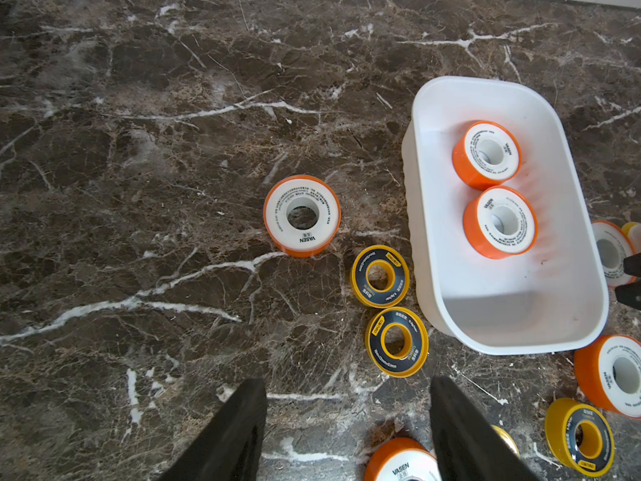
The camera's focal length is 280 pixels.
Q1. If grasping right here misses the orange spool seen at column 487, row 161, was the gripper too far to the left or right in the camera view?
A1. left

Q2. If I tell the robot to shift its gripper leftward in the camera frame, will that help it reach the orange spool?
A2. no

